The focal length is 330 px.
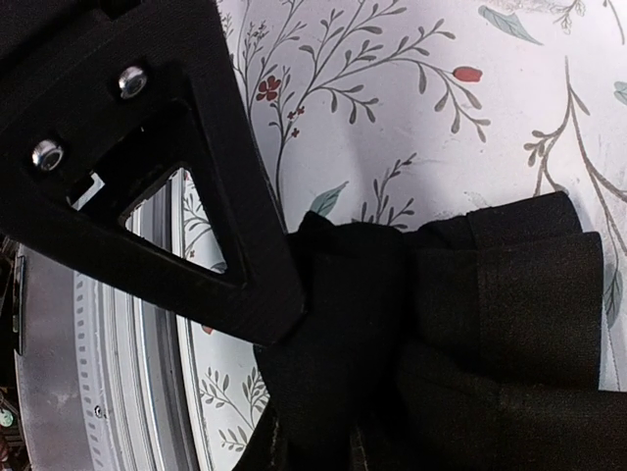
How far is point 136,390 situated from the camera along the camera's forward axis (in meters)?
0.17

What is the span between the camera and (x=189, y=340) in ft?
0.51

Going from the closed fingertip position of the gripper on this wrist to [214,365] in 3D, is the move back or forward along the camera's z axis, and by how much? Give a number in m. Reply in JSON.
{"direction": "forward", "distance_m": 0.049}

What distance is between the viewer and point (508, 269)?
70mm

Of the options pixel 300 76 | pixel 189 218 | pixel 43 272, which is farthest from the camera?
pixel 43 272

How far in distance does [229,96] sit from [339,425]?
76 mm

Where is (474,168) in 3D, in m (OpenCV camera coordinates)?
(0.053, -0.021, 0.100)

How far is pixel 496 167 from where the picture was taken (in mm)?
96

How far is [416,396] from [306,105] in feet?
0.40

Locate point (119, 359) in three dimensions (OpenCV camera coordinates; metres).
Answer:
(-0.132, 0.086, 0.188)

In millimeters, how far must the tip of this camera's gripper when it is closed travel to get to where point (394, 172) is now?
81

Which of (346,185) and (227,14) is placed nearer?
(346,185)

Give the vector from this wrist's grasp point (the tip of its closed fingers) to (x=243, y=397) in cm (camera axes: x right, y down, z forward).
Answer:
(-3.2, 1.9, 3.7)

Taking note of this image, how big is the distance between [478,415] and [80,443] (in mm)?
334

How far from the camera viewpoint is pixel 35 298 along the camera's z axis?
13.17 inches

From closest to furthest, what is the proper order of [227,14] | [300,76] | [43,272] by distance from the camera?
[300,76], [227,14], [43,272]

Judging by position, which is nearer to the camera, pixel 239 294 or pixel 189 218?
pixel 239 294

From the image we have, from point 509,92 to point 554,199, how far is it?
0.148 ft

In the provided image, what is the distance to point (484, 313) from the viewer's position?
2.81 inches

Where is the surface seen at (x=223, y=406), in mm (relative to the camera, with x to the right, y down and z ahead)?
(-42, 80, 136)

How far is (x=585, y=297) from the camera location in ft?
0.20

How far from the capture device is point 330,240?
8.5 centimetres

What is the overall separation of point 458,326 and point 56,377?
0.39m

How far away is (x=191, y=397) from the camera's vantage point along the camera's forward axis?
158 millimetres

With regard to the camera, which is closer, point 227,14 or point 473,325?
point 473,325

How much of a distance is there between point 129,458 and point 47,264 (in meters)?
0.27

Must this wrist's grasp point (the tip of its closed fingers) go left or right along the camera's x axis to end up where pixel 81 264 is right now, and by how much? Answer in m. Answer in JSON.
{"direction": "left", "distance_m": 0.045}
